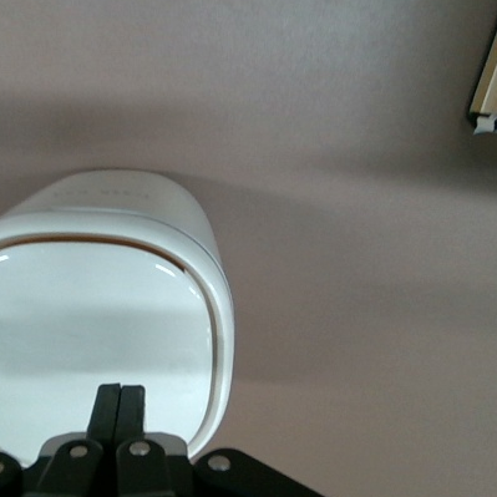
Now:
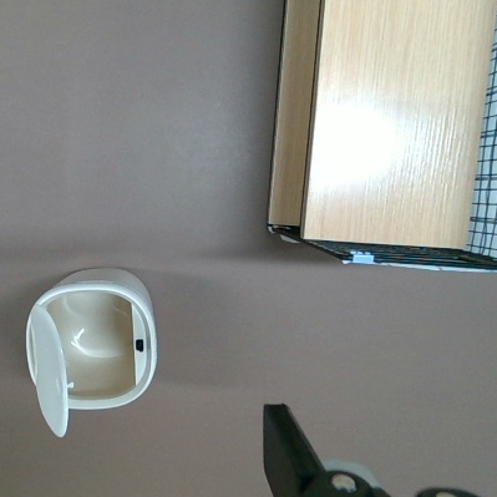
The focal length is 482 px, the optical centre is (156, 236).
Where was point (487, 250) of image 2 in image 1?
out of view
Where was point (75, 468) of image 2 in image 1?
hidden
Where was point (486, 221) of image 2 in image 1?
out of view
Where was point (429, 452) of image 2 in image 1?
out of view
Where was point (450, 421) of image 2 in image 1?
out of view
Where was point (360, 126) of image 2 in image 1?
out of view
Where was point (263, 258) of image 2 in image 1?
[441, 182]
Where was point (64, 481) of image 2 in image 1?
hidden
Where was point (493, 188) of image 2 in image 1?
out of view
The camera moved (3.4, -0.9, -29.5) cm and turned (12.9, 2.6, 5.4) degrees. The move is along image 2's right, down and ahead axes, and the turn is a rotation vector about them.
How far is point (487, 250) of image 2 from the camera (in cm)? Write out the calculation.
Match in image 1: out of view, so can't triangulate
Estimated depth ≈ 42.5 cm
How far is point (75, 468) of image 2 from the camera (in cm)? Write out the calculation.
Match in image 1: hidden, so can't triangulate
Estimated depth ≈ 64.7 cm
